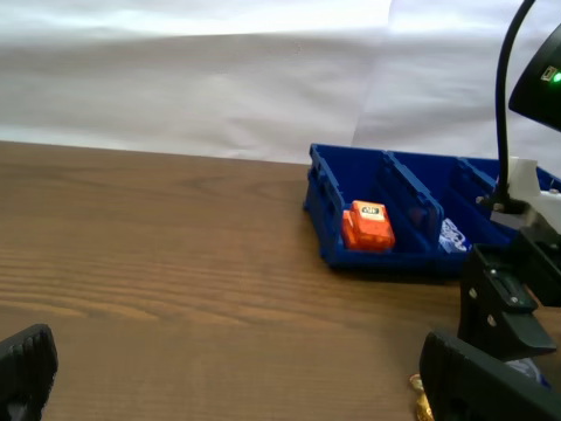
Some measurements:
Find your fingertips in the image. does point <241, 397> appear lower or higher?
lower
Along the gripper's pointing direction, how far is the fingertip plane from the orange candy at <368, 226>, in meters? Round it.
0.28
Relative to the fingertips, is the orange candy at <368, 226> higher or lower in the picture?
higher
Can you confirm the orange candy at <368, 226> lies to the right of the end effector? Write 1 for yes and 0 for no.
1
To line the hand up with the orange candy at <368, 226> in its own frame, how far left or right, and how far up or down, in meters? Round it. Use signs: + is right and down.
0.13, 0.11
